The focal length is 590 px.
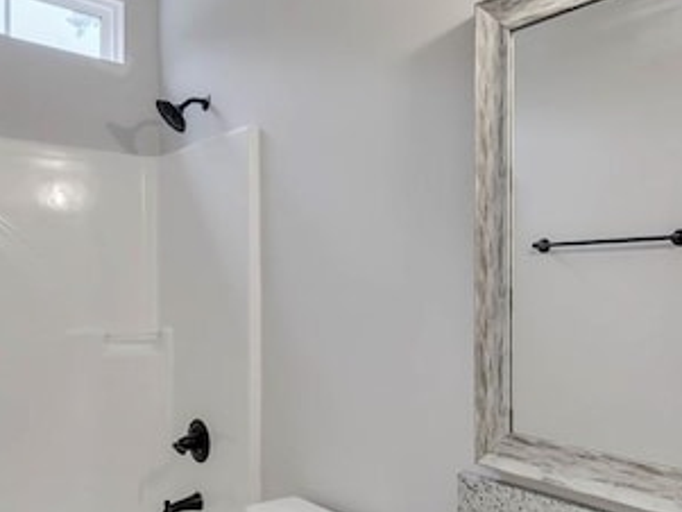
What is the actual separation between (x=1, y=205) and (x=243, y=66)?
1.06 m

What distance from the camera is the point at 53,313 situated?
233 cm

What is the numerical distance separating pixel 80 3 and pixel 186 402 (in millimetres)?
1707

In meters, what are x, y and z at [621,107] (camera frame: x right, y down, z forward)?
(0.54, -0.28, 1.13)

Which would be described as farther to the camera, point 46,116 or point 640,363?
point 46,116

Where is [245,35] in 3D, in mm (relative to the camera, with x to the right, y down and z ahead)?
(-322, -747, 2081)

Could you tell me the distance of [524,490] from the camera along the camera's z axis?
1.16 meters

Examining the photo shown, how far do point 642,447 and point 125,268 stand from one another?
2.10 metres

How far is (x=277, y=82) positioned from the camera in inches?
75.5

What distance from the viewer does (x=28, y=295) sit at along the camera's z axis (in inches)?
89.8

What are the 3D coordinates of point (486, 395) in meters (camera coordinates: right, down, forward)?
(0.31, 0.30, 1.24)

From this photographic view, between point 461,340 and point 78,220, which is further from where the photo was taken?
point 78,220

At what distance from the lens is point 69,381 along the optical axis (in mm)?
2337

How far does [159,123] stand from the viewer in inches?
104

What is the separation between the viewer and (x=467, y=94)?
53.2 inches

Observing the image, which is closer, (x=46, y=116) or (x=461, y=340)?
(x=461, y=340)

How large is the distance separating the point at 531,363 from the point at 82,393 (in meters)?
1.87

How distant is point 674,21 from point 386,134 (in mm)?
688

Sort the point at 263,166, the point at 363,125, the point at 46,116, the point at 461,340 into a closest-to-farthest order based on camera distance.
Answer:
1. the point at 461,340
2. the point at 363,125
3. the point at 263,166
4. the point at 46,116

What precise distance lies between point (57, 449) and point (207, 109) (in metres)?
1.44

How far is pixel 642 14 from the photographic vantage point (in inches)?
42.9

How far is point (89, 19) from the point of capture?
2.58 meters

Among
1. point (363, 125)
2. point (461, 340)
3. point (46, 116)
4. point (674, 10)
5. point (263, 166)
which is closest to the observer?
point (674, 10)
